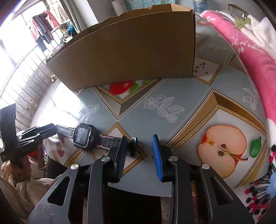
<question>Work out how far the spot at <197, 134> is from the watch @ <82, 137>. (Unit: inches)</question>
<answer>6.3</answer>
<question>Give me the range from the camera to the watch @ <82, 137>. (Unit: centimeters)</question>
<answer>14.4</answer>
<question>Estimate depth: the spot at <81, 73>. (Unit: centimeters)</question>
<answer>18.0</answer>
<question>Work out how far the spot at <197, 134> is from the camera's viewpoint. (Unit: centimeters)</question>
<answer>11.4</answer>
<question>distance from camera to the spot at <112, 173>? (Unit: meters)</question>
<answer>0.068</answer>
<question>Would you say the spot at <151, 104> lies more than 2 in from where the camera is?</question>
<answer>yes</answer>
